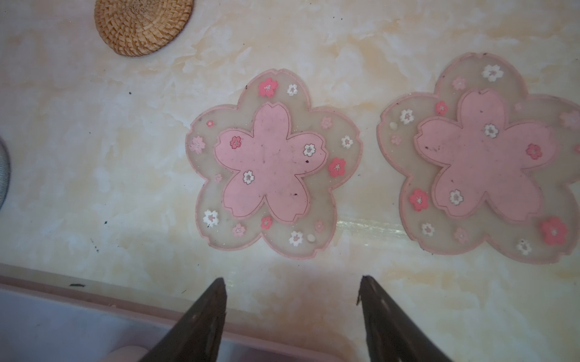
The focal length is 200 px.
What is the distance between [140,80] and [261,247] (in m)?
0.195

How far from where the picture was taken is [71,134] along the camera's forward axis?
0.664 ft

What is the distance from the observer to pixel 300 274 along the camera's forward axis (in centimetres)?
16.2

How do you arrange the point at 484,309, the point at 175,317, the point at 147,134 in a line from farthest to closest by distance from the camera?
the point at 147,134 > the point at 175,317 > the point at 484,309

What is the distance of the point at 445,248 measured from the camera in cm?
15.3

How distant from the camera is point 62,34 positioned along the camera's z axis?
0.220 m

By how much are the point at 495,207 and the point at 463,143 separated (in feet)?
0.164

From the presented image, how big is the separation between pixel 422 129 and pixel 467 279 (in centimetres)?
11.0

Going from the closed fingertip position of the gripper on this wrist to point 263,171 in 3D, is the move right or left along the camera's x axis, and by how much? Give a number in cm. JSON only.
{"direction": "left", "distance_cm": 2.4}

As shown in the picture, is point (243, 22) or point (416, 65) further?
point (243, 22)

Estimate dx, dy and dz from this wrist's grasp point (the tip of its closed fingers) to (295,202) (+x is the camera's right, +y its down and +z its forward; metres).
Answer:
(0.004, -0.027, 0.075)

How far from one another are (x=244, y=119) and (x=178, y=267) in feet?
0.438

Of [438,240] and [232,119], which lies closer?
[438,240]

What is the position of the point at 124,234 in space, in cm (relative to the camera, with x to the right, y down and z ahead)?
(-15.1, 5.2, 18.2)

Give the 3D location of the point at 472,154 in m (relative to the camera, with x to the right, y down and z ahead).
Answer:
(0.141, -0.014, 0.159)

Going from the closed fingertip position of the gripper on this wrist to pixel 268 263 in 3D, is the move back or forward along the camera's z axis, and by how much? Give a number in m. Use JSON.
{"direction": "forward", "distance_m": 0.071}

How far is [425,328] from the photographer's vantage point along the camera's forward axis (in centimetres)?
14.8

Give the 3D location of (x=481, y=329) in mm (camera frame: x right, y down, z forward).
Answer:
(134, 104, 144)

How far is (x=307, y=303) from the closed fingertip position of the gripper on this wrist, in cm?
8.0

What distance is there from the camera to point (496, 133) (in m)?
0.159

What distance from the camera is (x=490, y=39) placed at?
0.555 ft

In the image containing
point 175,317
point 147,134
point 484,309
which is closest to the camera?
point 484,309

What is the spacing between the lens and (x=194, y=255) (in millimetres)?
173

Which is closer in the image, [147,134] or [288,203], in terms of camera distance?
[288,203]

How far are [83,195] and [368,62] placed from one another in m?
0.287

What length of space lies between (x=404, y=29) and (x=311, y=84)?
93 millimetres

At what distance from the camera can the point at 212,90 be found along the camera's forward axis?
192mm
